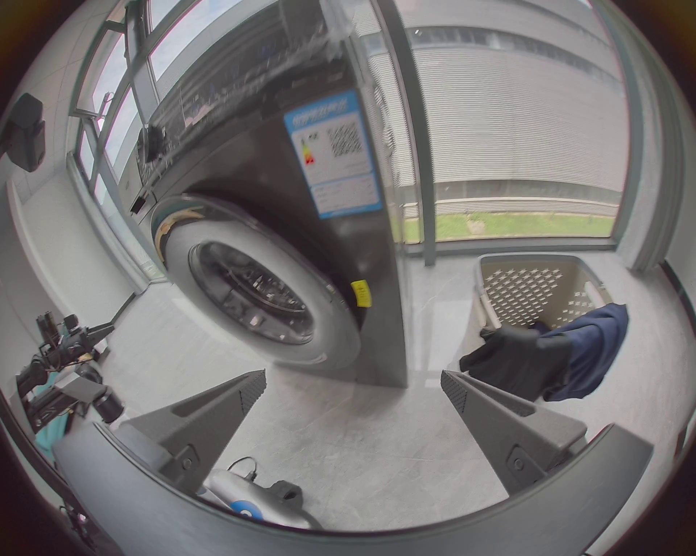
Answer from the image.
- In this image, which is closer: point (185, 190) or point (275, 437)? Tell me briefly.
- Point (185, 190), it seems.
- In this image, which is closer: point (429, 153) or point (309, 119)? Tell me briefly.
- Point (309, 119), it seems.
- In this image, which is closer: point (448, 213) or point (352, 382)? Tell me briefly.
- Point (352, 382), it seems.
